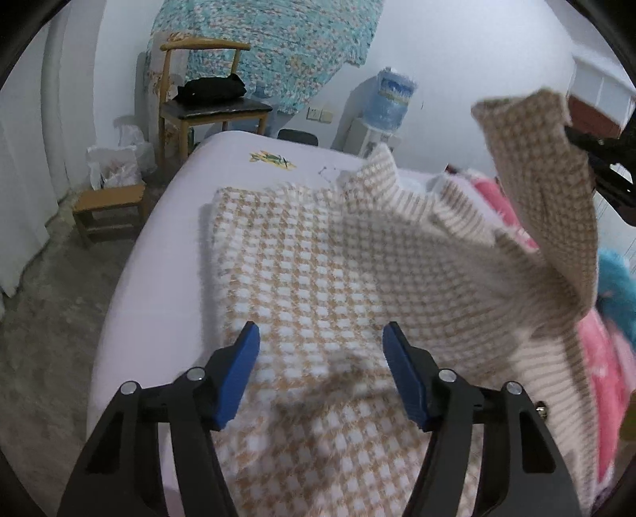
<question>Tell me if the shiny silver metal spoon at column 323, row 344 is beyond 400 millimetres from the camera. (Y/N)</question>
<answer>not in frame</answer>
<question>distance camera the pale pink bed at column 166, row 246
A rough figure will do. Write numbers in words.</question>
<answer>one hundred sixty-five millimetres</answer>
<question>Distance of the wooden chair at column 206, row 111 from the lens? A rough figure will do. Write numbers in words.</question>
<answer>six hundred forty-six millimetres</answer>
